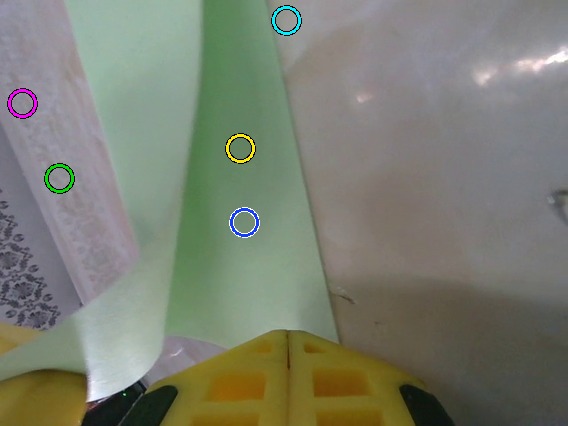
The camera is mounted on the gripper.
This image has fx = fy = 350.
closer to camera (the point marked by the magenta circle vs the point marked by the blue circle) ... The point marked by the blue circle
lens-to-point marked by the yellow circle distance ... 8.5cm
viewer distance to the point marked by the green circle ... 30.9cm
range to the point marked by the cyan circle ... 6.2cm
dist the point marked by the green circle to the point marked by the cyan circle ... 31.9cm
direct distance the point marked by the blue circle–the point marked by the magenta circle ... 32.5cm
